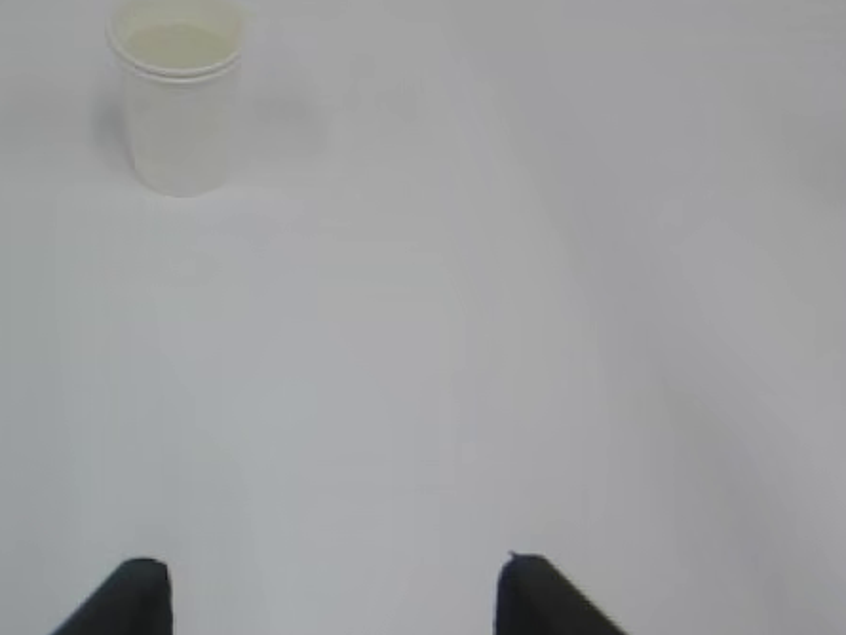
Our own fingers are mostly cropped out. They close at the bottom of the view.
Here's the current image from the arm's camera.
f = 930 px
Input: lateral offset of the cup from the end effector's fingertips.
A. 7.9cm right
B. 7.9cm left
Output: B
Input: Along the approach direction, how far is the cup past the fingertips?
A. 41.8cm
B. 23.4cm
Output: A
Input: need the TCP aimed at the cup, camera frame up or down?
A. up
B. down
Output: A
